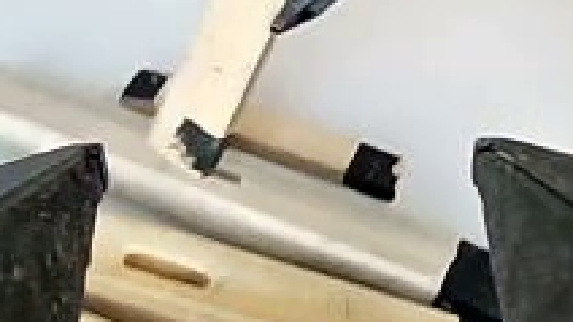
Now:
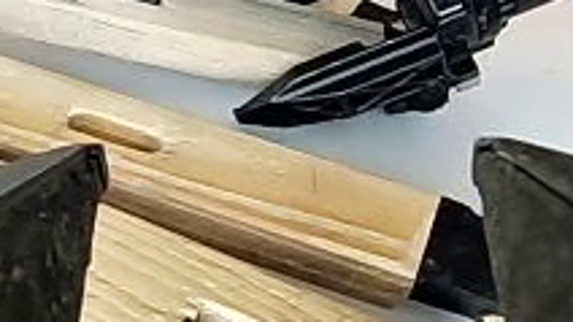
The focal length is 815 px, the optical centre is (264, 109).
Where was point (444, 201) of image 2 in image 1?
out of view
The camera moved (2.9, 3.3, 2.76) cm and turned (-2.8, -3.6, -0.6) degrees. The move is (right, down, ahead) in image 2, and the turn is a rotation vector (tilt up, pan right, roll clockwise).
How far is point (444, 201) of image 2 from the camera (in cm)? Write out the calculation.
In image 1: out of view, so can't triangulate
Depth ≈ 25.9 cm
